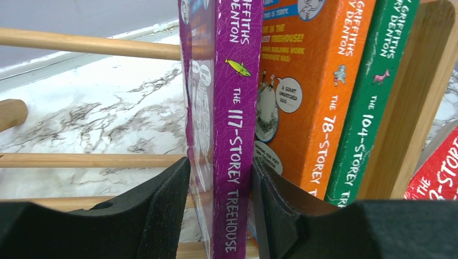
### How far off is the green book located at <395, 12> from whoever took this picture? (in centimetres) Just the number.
12

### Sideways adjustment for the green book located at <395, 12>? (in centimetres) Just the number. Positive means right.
9

